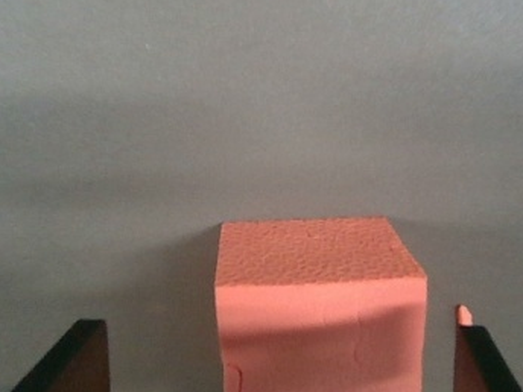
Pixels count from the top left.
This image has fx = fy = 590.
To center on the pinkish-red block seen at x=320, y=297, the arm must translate right.
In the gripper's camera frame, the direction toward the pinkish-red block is up.
